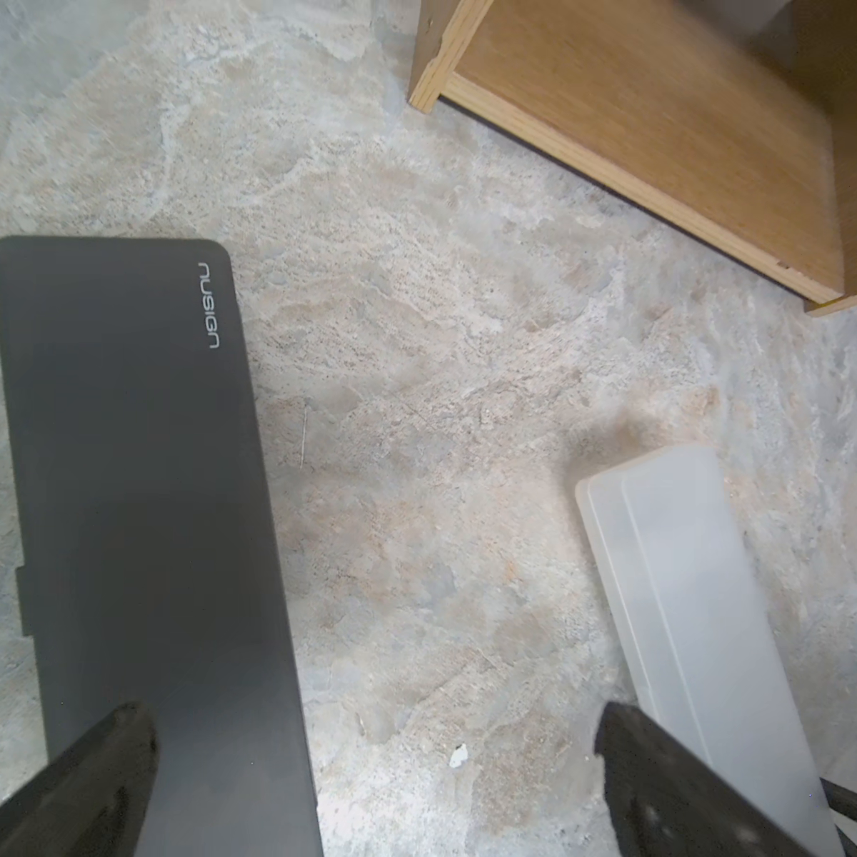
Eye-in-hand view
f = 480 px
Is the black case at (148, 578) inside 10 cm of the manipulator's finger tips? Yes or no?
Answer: Yes
